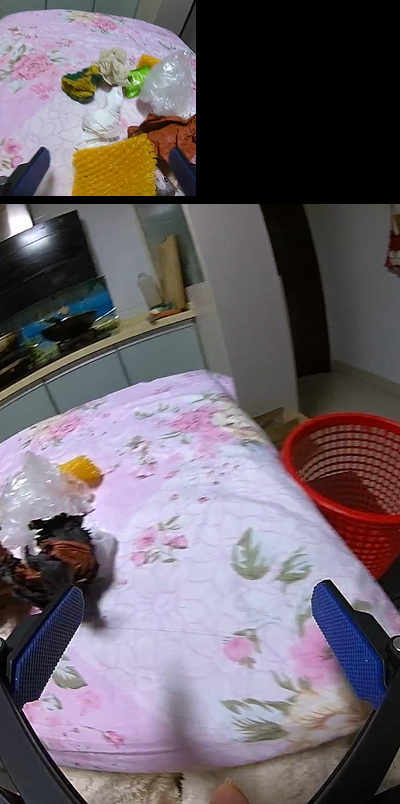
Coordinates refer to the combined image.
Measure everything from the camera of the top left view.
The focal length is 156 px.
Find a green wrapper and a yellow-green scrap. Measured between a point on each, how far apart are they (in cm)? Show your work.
Green wrapper: at (136, 81), depth ≈ 23.5 cm
Yellow-green scrap: at (81, 85), depth ≈ 19.9 cm
Offset across the image ≈ 8.0 cm
Depth offset = 23.5 - 19.9 = 3.6 cm
Total distance = sqrt(offset across the image^2 + depth offset^2) = sqrt(8.0^2 + 3.6^2) = 8.8 cm
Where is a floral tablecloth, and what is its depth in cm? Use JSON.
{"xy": [28, 48], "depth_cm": 26.9}
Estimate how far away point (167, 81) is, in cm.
19.1
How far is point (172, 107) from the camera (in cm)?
18.6
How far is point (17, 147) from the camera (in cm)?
14.9
